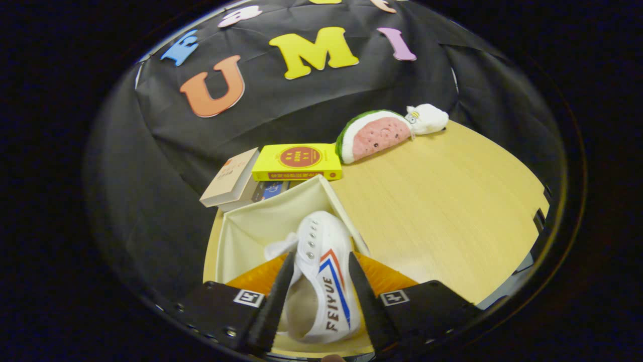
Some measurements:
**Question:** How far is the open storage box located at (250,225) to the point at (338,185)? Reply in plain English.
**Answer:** The segment joining the open storage box located at (250,225) and the point at (338,185) has a length of 0.281 meters.

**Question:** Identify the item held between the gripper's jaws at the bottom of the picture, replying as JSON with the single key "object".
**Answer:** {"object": "shoe"}

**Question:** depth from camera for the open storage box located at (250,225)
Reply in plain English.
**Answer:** From the lens, the open storage box located at (250,225) is about 0.270 meters away.

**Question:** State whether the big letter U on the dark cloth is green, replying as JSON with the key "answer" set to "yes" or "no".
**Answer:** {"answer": "no"}

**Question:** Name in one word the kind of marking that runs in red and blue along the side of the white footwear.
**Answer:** stripes

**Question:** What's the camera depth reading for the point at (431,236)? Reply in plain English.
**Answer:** The point at (431,236) sits 0.254 meters from the camera.

